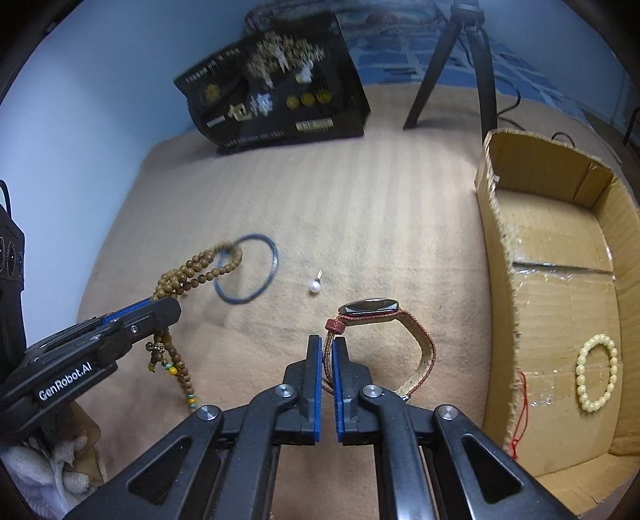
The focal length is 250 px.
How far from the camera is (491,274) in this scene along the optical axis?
0.146 m

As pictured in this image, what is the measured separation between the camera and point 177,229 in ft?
0.930

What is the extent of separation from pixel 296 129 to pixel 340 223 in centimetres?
15.6

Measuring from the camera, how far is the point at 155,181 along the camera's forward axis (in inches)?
14.93

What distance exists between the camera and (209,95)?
242 mm

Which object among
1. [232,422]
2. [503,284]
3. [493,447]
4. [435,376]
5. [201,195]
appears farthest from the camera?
[201,195]

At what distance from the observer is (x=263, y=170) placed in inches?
10.93

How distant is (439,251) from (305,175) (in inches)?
6.33

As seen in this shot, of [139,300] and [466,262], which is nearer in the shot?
[466,262]

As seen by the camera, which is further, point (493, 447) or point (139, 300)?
point (139, 300)

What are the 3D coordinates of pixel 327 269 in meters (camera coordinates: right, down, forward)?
(0.004, -0.007, 0.196)

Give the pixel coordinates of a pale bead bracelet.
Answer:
(596, 372)

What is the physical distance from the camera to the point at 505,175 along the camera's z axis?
0.157 metres

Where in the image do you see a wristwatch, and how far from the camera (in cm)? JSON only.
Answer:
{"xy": [370, 309], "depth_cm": 12.4}

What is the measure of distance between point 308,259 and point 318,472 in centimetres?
16.7

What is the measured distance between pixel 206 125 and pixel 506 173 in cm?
37.8

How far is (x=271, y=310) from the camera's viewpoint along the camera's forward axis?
19.5 cm

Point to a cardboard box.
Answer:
(560,304)

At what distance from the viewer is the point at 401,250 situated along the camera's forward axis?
0.603 ft

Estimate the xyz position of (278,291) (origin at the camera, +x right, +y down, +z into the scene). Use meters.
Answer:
(-0.036, 0.011, 0.200)
